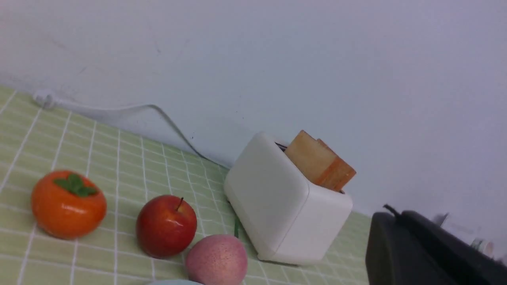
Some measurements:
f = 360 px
At its longest, the bread machine measures roughly 24.1 cm.
The camera is separated from the bread machine by 58.5 cm.
The real-world width of the bread machine is close to 14.9 cm.
